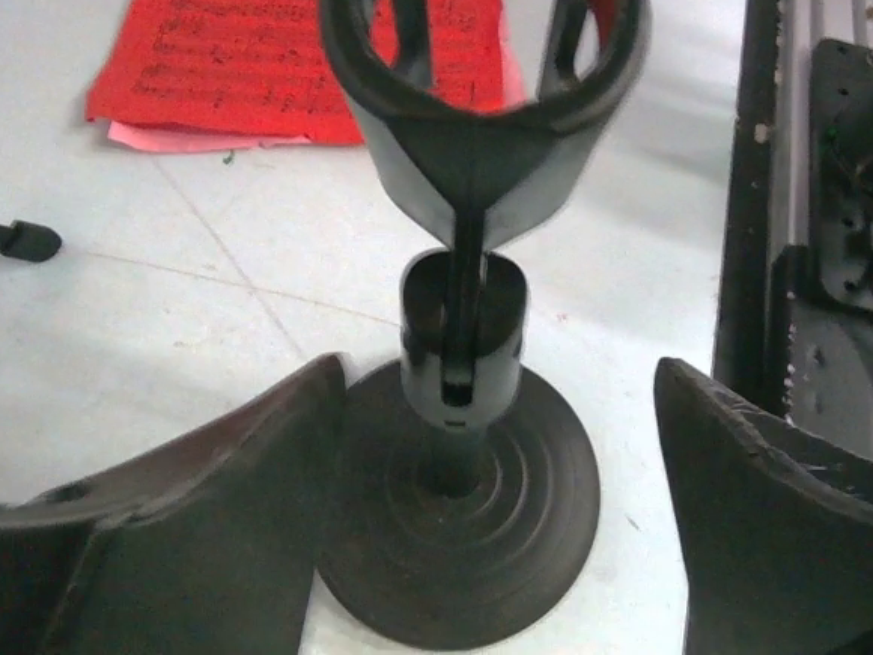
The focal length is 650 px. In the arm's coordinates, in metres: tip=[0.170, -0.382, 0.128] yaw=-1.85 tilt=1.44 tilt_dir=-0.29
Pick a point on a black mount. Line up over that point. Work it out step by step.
Black mount: at (467, 518)
Where the gripper would land: (502, 373)
Gap right in the image ≈ -0.004 m
Gap up in the image ≈ -0.009 m
Image right, in the arm's axes = (cos(yaw), sin(yaw)) = (cos(-1.85), sin(-1.85)) = (-0.276, -0.961)
Image up, in the arm's axes = (-sin(yaw), cos(yaw)) = (0.961, -0.276)
Move = gap right × image right + gap up × image up = -0.004 × (-0.276, -0.961) + (-0.009) × (0.961, -0.276) = (-0.008, 0.006) m
Goal = tip + move = (0.170, -0.382) + (-0.008, 0.006) = (0.162, -0.376) m
Length of the move = √((-0.008)² + 0.006²) = 0.010 m
Lined up to begin with (within 0.02 m)? 0.010 < 0.02, so yes
